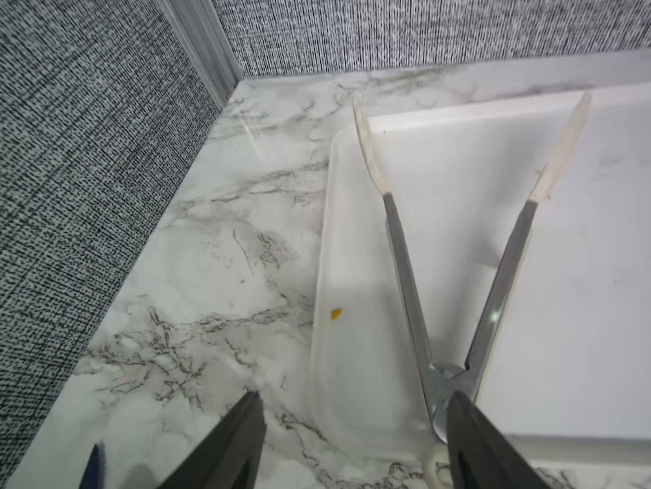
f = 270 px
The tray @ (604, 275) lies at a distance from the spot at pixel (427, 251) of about 4.4 inches.
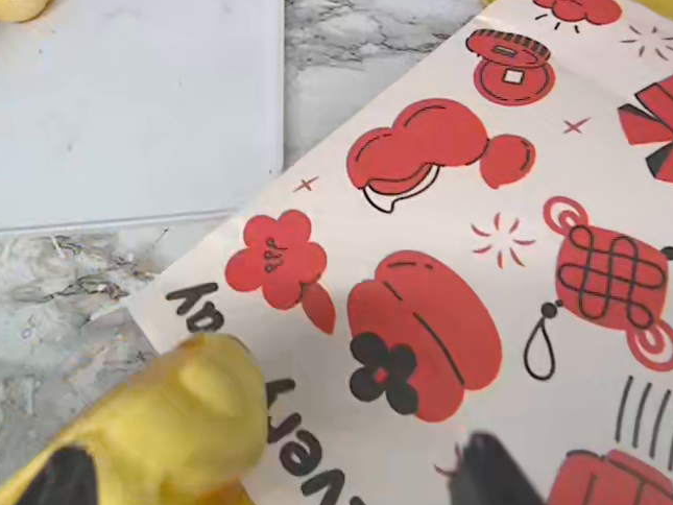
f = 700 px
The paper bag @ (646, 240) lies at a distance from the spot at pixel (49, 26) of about 19.2 inches.
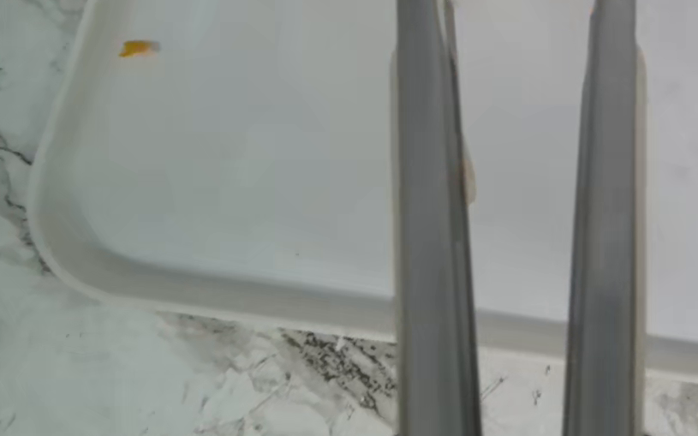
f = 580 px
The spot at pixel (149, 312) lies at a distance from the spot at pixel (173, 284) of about 0.4 inches.
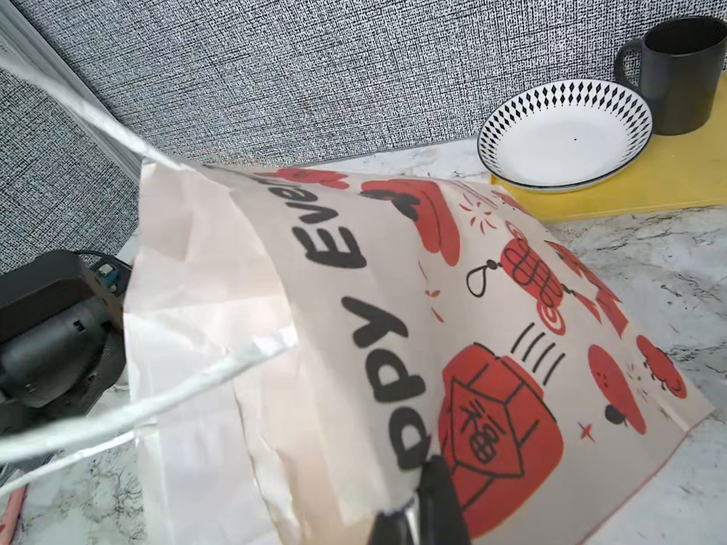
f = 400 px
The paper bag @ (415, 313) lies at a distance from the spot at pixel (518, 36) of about 22.0 inches.
